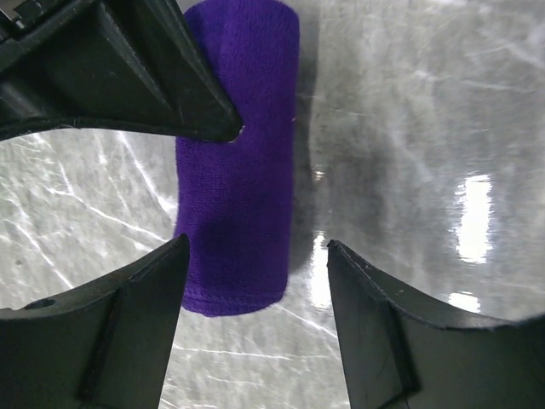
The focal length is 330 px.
**How far back from the lens is the surface at x=256, y=85? I need it in centimetres.**
15.8

**Give me the range from the camera to the surface at x=76, y=294. I need it in centimetres.**
8.4

**From the camera, how far is the surface at x=390, y=100? I need it in centimetres.**
18.3

**Where along the depth axis is the surface at x=267, y=87, counting from the camera? I need it in centimetres.**
16.0

